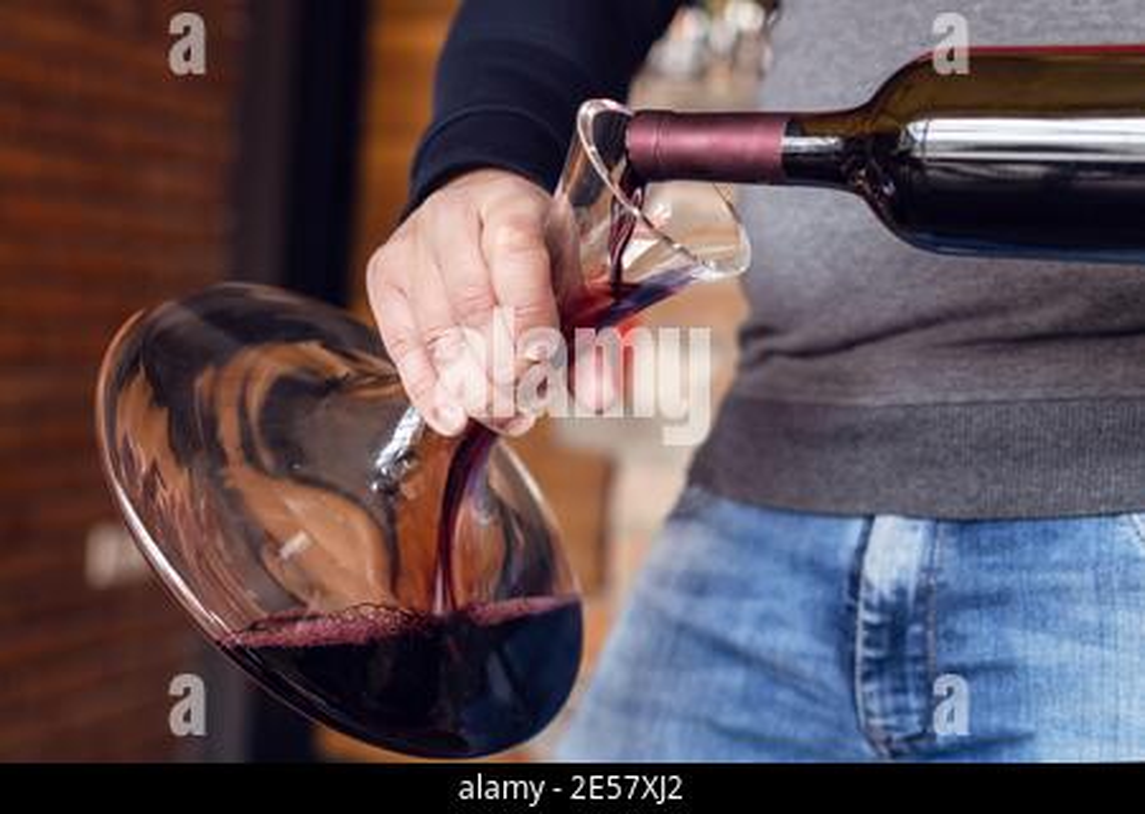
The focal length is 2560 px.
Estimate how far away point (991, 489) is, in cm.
109.8
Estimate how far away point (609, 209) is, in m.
0.895
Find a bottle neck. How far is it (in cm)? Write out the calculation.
Pixel: (744, 148)
Opposite edges: (627, 146), (858, 151)
Span in the image = sqrt((858 - 627)**2 + (151 - 146)**2) = 231 px
True span ~ 7.9 cm
Distance from the camera = focal length * true span / span in the image = 2560 * 7.9 / 231 = 87.5 cm
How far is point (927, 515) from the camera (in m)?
1.117
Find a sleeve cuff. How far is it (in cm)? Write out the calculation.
Pixel: (487, 148)
Opposite edges: (413, 164), (568, 136)
Span in the image = sqrt((568 - 413)**2 + (164 - 136)**2) = 158 px
True span ~ 6.4 cm
Distance from the camera = focal length * true span / span in the image = 2560 * 6.4 / 158 = 103.7 cm
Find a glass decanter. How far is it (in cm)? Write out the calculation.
Pixel: (372, 489)
Opposite edges: (209, 637), (703, 184)
Span in the image = sqrt((703 - 209)**2 + (637 - 184)**2) = 670 px
True span ~ 26.4 cm
Distance from the camera = focal length * true span / span in the image = 2560 * 26.4 / 670 = 100.9 cm
